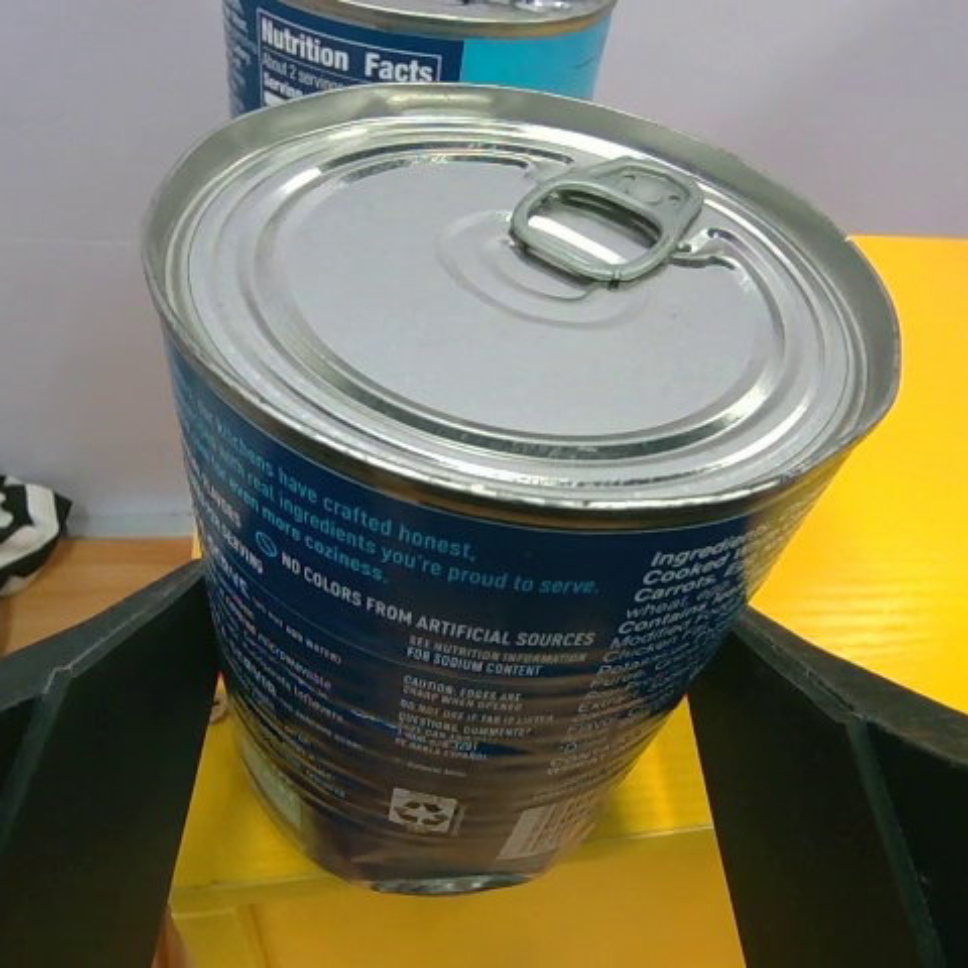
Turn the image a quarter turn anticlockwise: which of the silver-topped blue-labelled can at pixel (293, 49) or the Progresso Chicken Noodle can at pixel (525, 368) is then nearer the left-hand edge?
The silver-topped blue-labelled can.

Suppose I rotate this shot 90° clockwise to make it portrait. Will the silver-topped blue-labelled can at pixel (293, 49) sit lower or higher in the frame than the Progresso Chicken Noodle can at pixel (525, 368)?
Higher.

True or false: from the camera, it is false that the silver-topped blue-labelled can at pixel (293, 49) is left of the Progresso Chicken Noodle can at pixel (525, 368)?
False.

